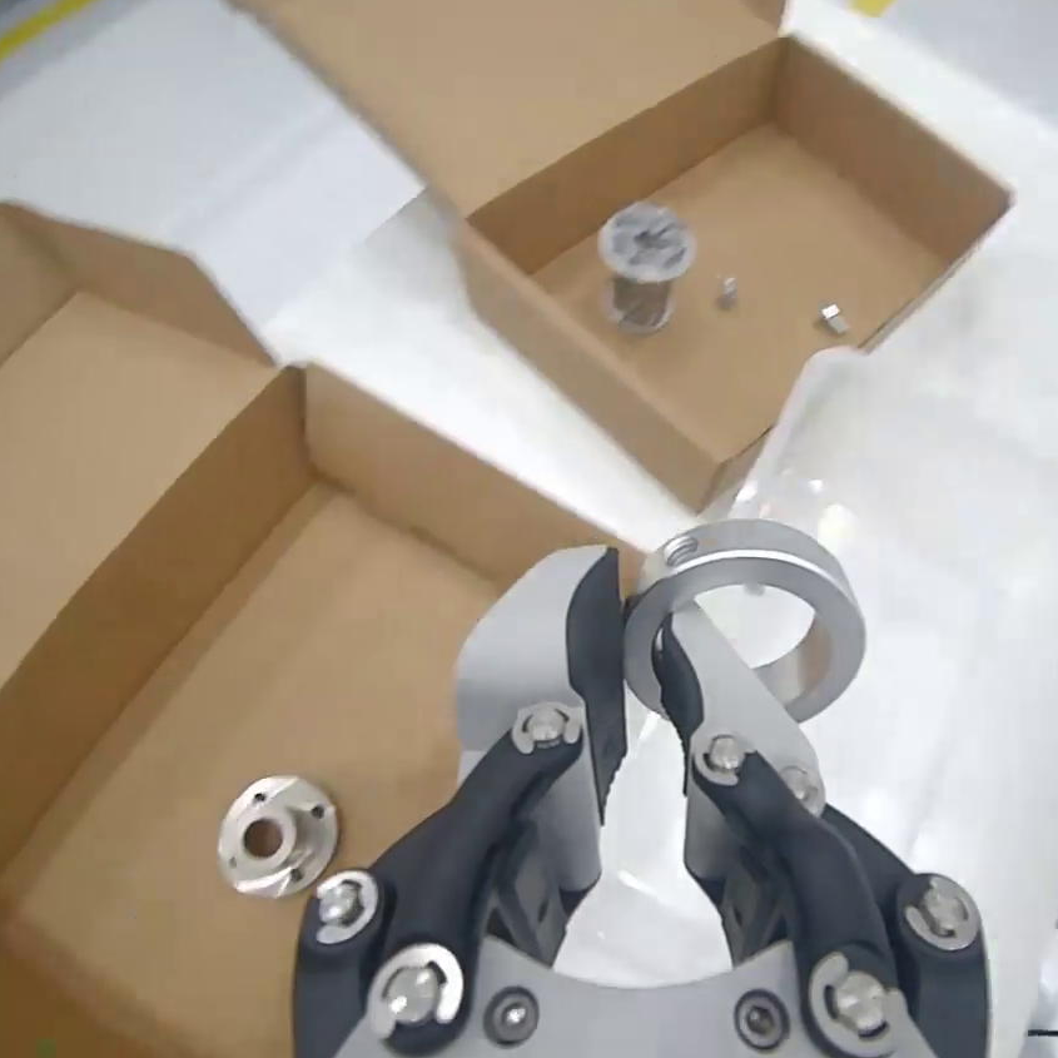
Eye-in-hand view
Input: Determine whether the round flange located at (281, 830) is narrower than 0.035 m.
Output: No.
Input: How much distance separates the camera from the round flange located at (281, 830) (metres)? Number only.
Output: 0.298
